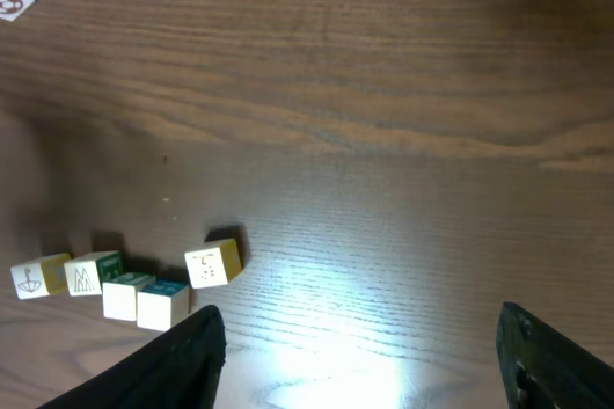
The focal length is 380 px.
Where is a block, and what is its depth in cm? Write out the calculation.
Position in the image: (38, 276)
Edge pixels: (39, 259), (48, 295)
Apparent size = sqrt((48 - 39)^2 + (295 - 259)^2) = 37 px
Real size: about 3.1 cm
Distance from the camera = focal length * real size / apparent size = 380 * 3.1 / 37 = 31.8 cm
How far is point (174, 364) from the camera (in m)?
0.07
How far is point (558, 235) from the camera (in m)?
0.28
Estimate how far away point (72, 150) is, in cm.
33.0
